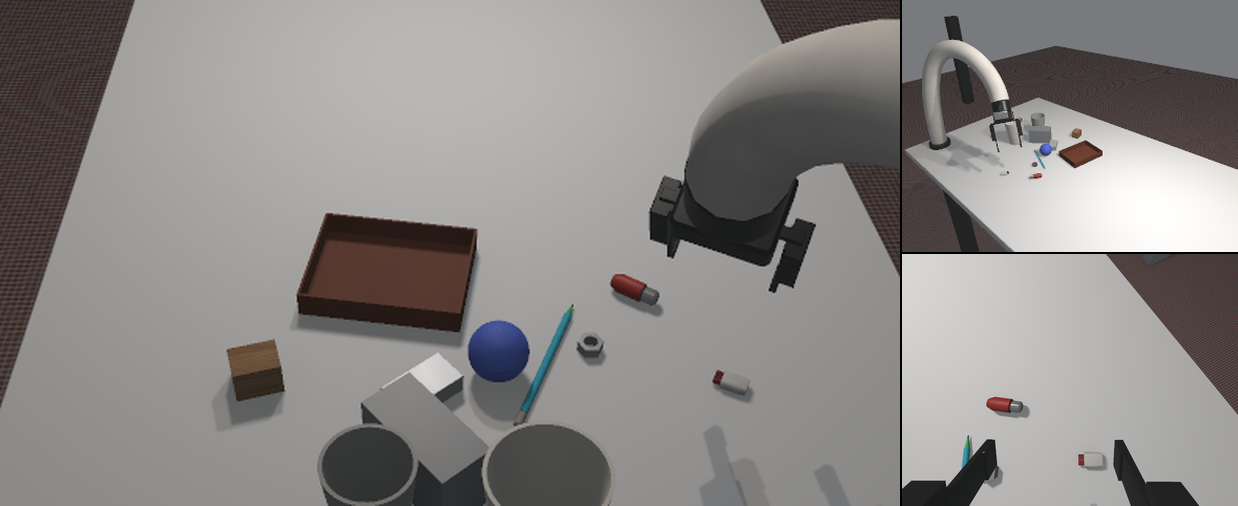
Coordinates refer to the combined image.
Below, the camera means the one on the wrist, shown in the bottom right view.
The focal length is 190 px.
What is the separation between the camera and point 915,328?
0.932 ft

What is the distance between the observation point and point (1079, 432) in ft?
0.756

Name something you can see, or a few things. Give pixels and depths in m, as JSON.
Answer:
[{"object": "plug", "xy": [1090, 459], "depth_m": 0.213}]

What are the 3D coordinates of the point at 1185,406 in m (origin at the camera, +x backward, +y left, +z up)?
(-0.235, -0.146, -0.034)

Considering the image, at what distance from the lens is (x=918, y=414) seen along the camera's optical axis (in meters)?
0.244

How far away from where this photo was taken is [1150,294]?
4.424 feet

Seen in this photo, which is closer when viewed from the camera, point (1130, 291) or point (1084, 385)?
point (1084, 385)

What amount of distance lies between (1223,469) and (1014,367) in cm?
28.4

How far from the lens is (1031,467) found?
0.221 meters

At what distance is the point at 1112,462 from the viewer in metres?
0.219

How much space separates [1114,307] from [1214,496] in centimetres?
26.7

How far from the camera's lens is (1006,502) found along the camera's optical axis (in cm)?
21.1

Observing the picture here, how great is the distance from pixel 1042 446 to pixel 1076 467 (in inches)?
1.85

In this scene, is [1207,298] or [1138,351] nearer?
[1138,351]

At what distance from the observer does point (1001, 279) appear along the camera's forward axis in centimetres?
30.7

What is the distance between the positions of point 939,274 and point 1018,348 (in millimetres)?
202

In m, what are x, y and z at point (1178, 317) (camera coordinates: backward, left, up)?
(-1.285, -0.750, 0.432)

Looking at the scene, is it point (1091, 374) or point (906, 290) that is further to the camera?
point (906, 290)
